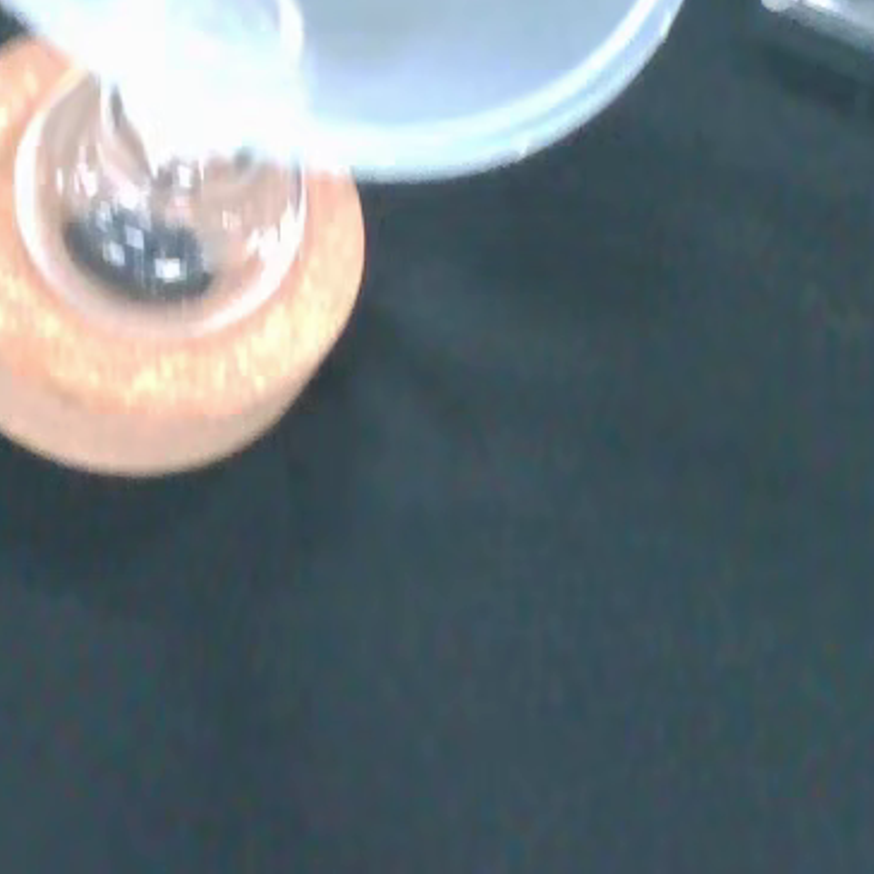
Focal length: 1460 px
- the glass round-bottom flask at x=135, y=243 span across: 3.1 cm
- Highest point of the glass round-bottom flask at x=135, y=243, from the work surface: 4.7 cm
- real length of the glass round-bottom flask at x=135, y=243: 4.9 cm
